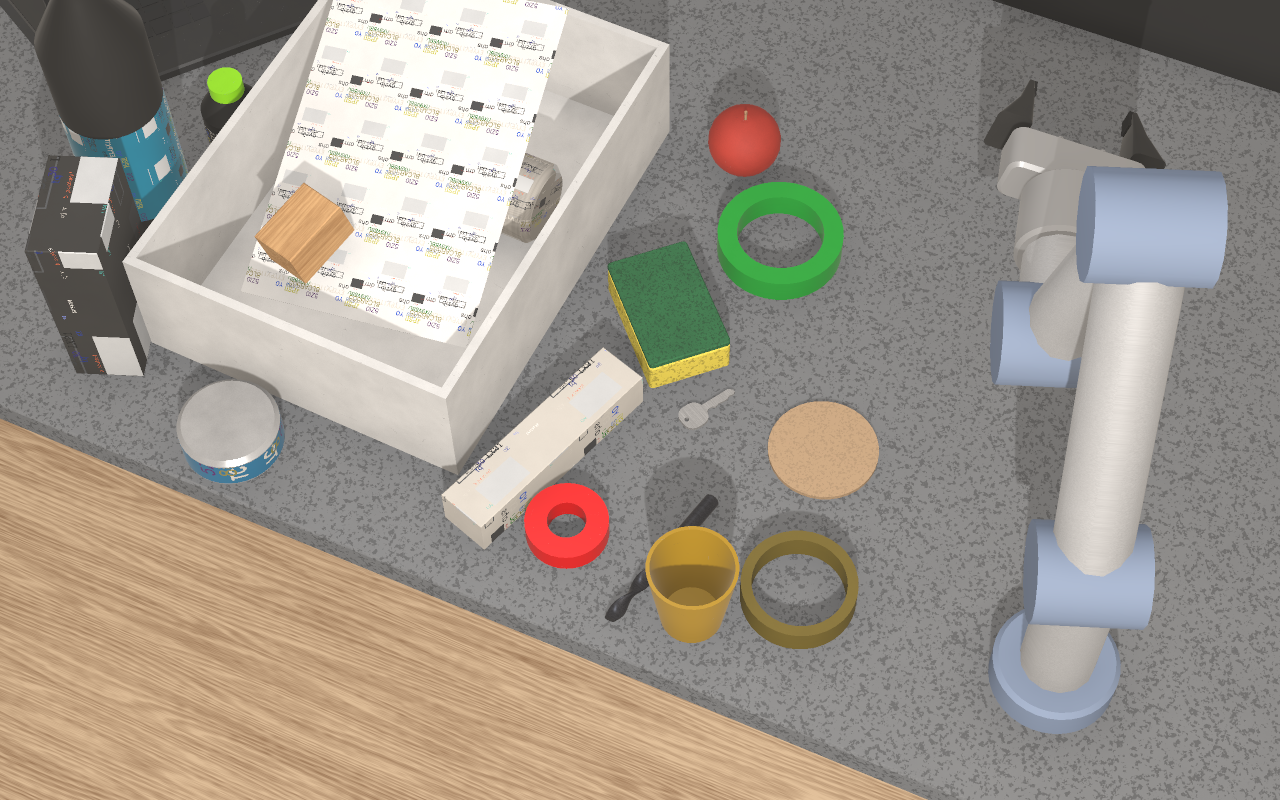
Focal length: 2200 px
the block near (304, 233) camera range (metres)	1.79
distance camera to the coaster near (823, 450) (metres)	1.82
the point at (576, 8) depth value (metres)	2.08
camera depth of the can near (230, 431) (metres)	1.80
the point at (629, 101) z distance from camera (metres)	1.87
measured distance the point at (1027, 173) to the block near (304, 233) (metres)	0.58
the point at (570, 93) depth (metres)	2.01
